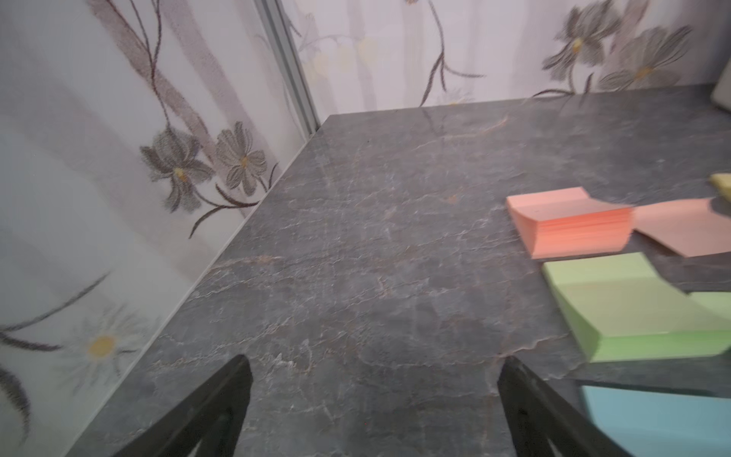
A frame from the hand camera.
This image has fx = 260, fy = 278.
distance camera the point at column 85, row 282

Around 9.8 inches.

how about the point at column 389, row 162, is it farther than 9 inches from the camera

Yes.

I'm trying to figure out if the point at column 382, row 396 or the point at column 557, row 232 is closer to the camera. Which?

The point at column 382, row 396.

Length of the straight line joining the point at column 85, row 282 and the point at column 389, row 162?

Around 14.4 inches.

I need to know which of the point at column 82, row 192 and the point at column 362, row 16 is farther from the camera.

The point at column 362, row 16.

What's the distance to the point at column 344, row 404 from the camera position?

Around 7.4 inches.

